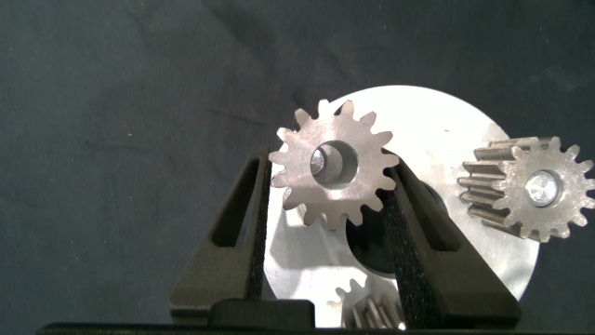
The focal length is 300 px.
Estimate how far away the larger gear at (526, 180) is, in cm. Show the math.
Real size ~ 4.3 cm
Edge pixels: (525, 138), (528, 236)
Size in the image = sqrt((528 - 525)**2 + (236 - 138)**2) = 98 px
Distance from the camera = focal length * real size / size in the image = 300 * 4.3 / 98 = 13.2 cm
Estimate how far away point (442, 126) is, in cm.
15.3
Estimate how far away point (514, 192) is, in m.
0.129
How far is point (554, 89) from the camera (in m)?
0.154
